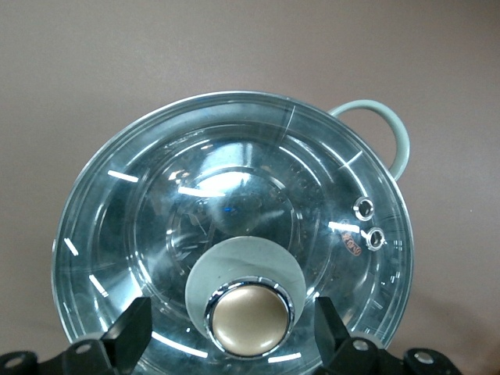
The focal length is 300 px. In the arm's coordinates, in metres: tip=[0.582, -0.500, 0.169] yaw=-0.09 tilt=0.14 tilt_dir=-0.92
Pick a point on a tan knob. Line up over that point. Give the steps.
Tan knob: at (251, 316)
Where the gripper would land: (233, 305)
Gap right in the picture ≈ 0.007 m
Gap up in the picture ≈ 0.007 m, after correcting for the viewing angle (in raw pixels, the point is below the landing spot)
Picture right, in the arm's axes = (cos(yaw), sin(yaw)) = (cos(-0.09), sin(-0.09)) = (0.996, -0.090)
Picture up, in the arm's axes = (-sin(yaw), cos(yaw)) = (0.090, 0.996)
Move = gap right × picture right + gap up × picture up = 0.007 × (0.996, -0.090) + 0.007 × (0.090, 0.996) = (0.008, 0.006) m
Target = tip + move = (0.582, -0.500) + (0.008, 0.006) = (0.590, -0.494) m
Length of the move = √(0.008² + 0.006²) = 0.010 m
Lined up before moving (within 0.02 m)? 0.010 < 0.02, so yes
